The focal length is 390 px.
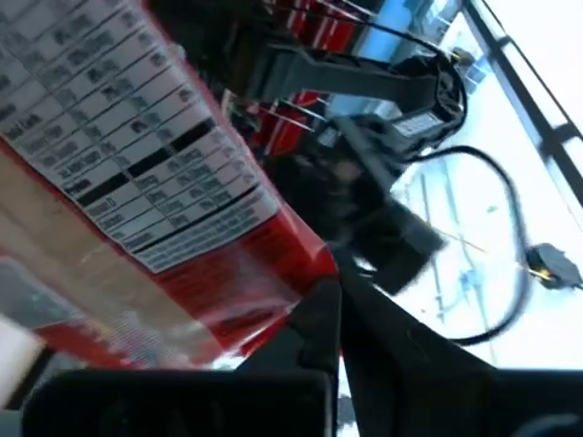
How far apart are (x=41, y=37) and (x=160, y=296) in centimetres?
7.1

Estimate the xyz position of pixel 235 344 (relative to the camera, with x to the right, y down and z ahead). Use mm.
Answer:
(-18, 41, 127)

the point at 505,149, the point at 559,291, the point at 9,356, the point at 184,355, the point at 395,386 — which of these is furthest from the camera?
the point at 505,149

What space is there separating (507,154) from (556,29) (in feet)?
2.90

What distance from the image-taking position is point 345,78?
44.5cm

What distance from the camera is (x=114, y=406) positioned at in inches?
1.40

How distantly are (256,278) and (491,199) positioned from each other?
10.712ft

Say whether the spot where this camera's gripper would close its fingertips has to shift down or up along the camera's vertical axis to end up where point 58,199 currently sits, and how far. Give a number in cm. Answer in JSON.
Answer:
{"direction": "up", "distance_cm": 2.4}

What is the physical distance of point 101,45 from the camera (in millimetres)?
80

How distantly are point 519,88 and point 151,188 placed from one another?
8.134ft

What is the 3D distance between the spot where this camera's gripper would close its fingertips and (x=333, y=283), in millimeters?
13

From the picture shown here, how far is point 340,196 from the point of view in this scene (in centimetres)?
21.1

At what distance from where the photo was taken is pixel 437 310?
10.225ft

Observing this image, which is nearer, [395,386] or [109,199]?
[395,386]

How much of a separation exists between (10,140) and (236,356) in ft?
0.28

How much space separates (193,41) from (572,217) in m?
1.74

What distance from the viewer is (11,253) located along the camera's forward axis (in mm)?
106

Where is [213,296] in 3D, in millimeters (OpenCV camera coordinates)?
(-23, 23, 117)

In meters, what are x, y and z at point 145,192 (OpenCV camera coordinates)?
(-0.036, -0.006, 0.097)

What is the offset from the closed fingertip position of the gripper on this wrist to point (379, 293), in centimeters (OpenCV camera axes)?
(0.8, -0.2, -1.9)

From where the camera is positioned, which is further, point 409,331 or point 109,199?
point 109,199

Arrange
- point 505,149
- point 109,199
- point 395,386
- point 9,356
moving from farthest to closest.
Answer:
point 505,149 > point 9,356 > point 109,199 > point 395,386

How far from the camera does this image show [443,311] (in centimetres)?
304.2

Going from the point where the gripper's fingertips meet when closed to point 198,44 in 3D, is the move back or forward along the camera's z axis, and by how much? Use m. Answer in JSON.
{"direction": "forward", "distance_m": 0.297}

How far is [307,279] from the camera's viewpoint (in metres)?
0.11

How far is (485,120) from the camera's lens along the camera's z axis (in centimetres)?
321.4
